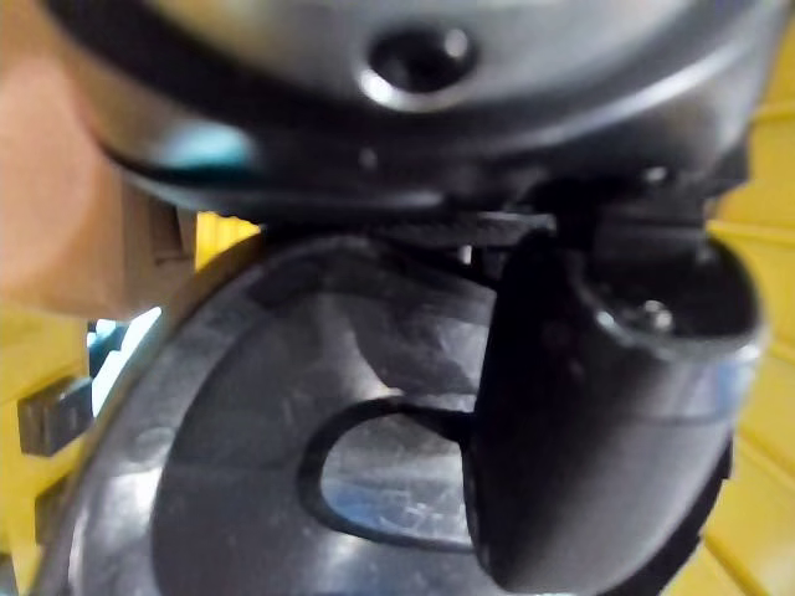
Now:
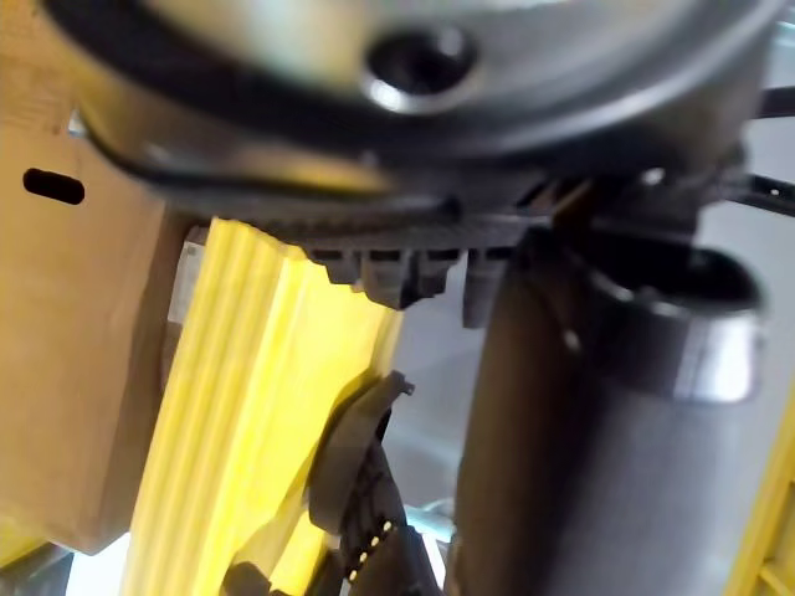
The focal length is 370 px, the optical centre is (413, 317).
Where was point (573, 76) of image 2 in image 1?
moved
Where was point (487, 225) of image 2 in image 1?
on the gripper
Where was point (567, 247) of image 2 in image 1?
on the gripper
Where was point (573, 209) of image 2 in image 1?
on the gripper
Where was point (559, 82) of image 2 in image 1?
moved
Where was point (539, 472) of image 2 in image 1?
on the gripper
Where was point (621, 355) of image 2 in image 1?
on the gripper
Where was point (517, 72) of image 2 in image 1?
moved
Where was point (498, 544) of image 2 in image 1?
on the gripper
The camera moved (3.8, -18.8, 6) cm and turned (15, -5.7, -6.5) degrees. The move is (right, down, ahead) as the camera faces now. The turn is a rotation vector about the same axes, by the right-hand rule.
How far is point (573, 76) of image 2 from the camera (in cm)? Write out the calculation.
Same point in image 1: it moved, so can't triangulate
Depth ~ 4.2 cm
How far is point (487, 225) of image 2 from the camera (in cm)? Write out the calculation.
Same point in image 1: it moves with the camera, so can't triangulate
Depth ~ 6.3 cm
